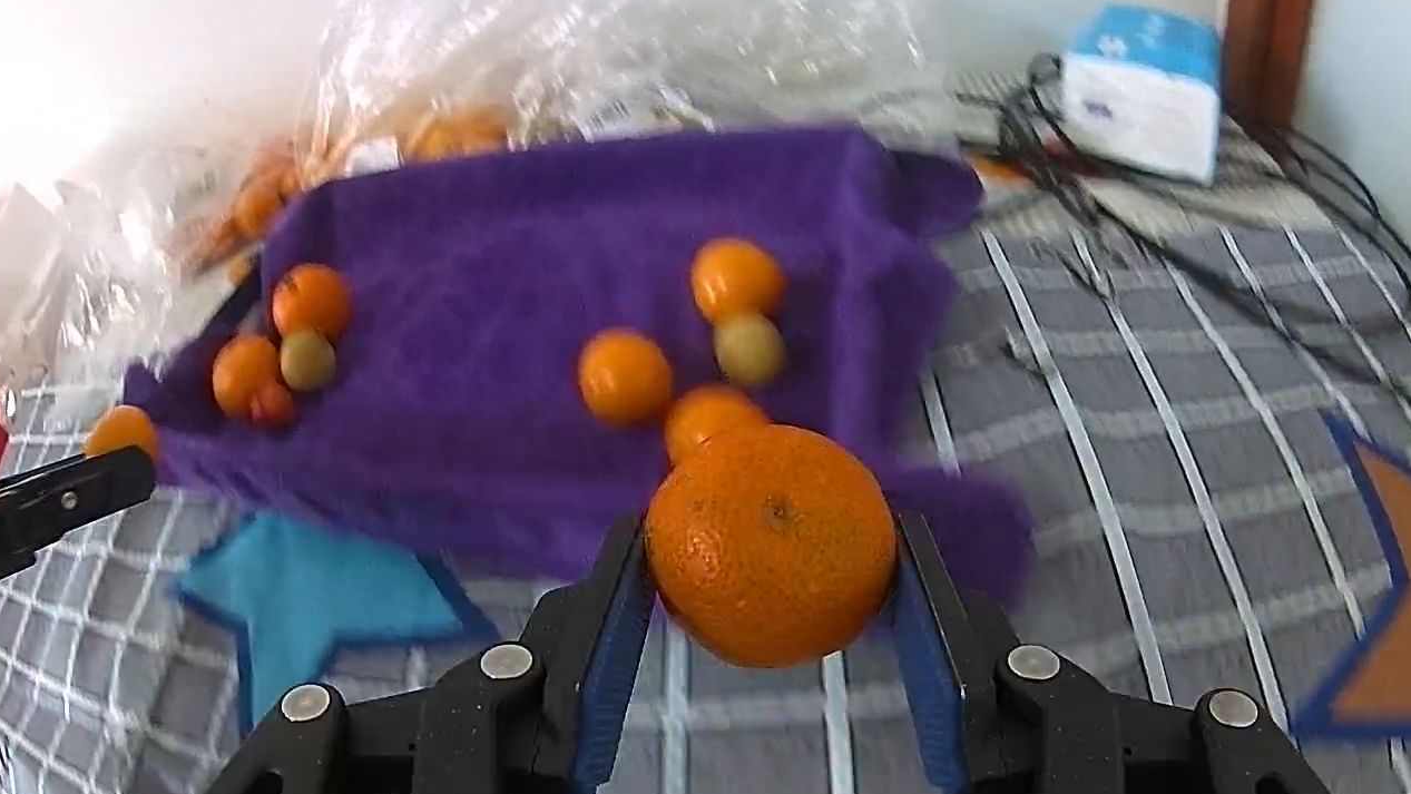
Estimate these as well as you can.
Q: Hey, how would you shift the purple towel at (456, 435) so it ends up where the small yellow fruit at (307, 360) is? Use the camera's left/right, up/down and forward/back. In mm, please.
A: Left by 87 millimeters / up by 28 millimeters / forward by 17 millimeters
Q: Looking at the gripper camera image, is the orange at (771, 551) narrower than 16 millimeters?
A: No
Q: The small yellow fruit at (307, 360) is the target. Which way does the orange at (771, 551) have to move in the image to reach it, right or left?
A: Left
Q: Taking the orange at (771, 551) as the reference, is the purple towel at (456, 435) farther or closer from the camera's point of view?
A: Farther
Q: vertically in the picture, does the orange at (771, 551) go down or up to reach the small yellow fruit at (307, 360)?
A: Up
